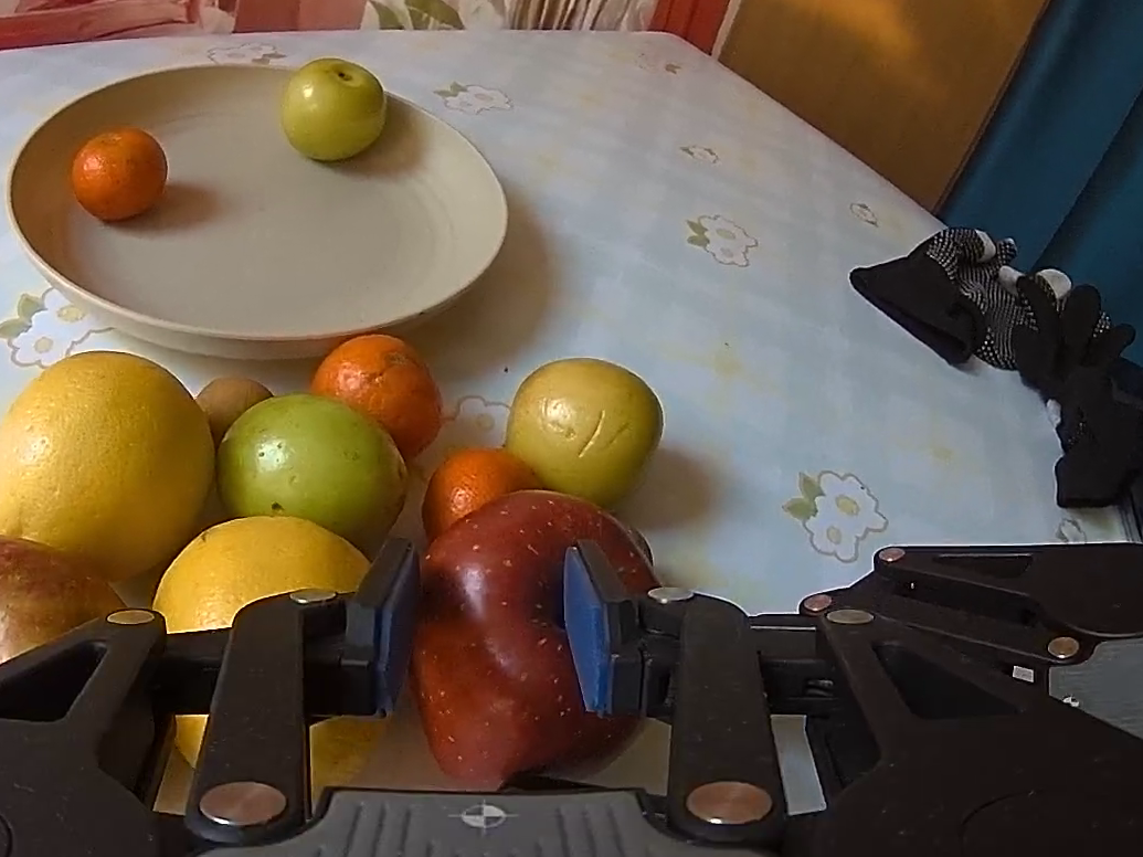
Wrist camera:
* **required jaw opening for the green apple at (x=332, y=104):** 4.7 cm
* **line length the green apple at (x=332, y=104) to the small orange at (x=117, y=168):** 10.1 cm
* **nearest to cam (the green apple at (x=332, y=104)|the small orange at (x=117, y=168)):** The small orange
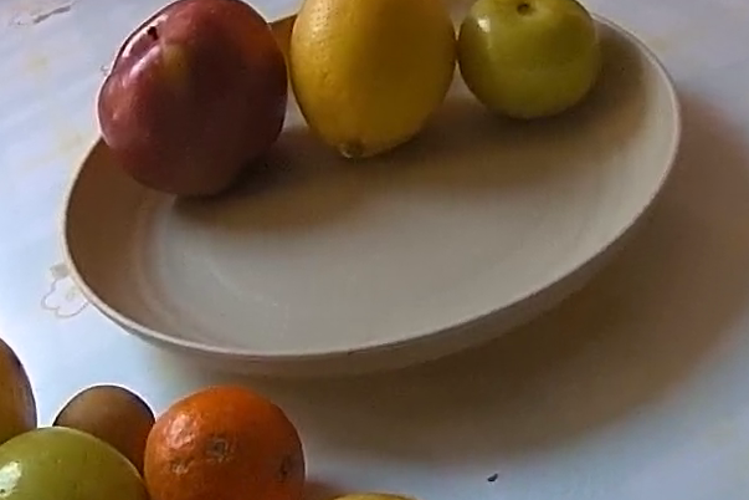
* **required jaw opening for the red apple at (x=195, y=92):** 6.8 cm
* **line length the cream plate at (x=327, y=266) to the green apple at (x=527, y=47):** 9.5 cm
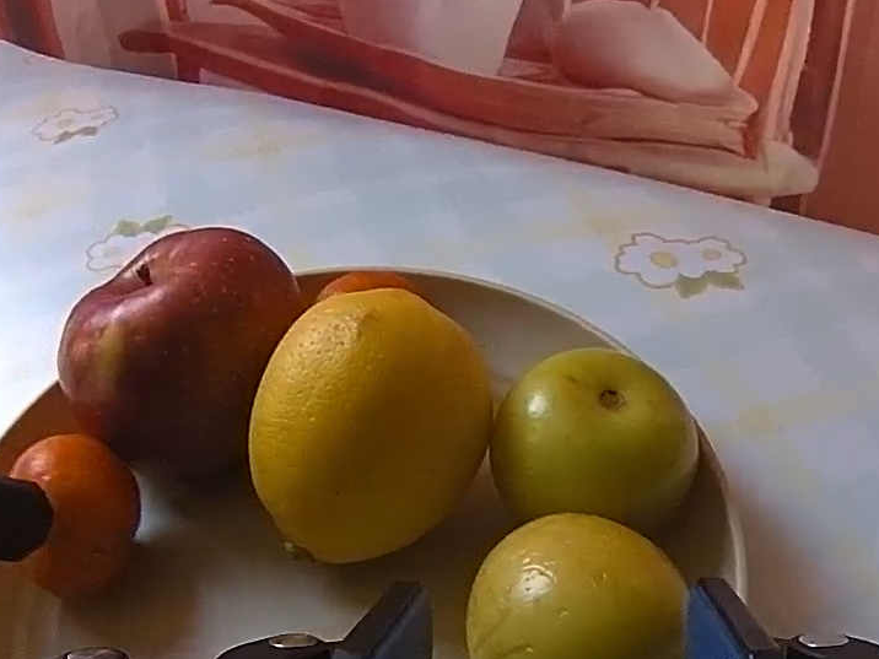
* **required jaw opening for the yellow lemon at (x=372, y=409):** 5.2 cm
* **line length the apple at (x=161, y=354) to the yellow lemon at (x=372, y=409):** 5.8 cm
